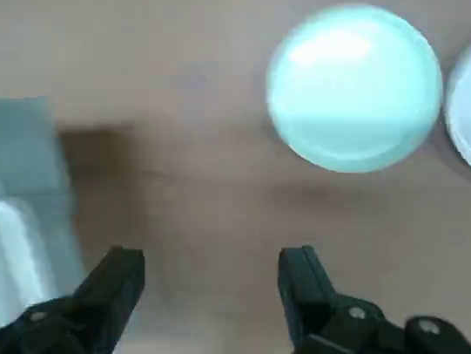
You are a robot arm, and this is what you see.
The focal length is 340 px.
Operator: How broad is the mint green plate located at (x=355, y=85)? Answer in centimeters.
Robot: around 19.3 centimetres
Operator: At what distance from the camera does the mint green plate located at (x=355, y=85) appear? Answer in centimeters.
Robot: around 39.4 centimetres
